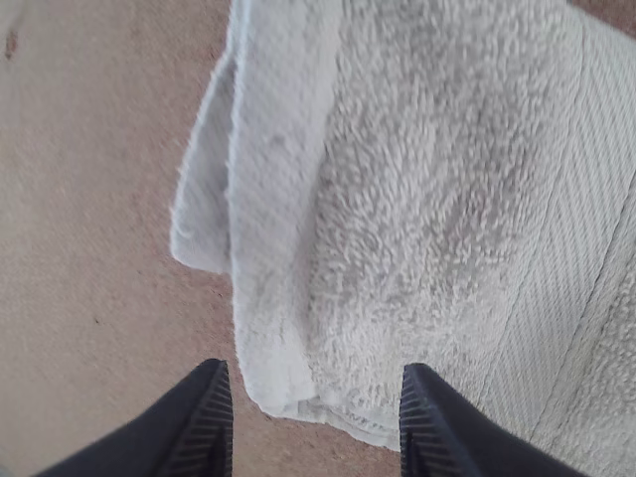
Q1. What depth would a depth sensor at the camera report for the surface at [511, 80]?
A1. 13.4 cm

Q2. Which sits further from the lens, the surface at [566, 118] or the surface at [191, 376]?
A2. The surface at [566, 118]

Q3. Next: the surface at [422, 32] or the surface at [282, 417], which is closer to the camera?
A3. The surface at [422, 32]

Q4. Seen from the camera, which is farther off, the surface at [485, 391] or the surface at [104, 102]?
A4. The surface at [104, 102]

Q5. Find the distance between the surface at [282, 417] and the surface at [191, 376].
A5. 9.3 cm

Q6. Not the pixel distance, the real one: how far is the surface at [485, 391] from the surface at [422, 32]?
A6. 10.2 cm

Q7. Judging from the image, how far is the surface at [566, 118] from the surface at [104, 102]?
A7. 16.4 cm

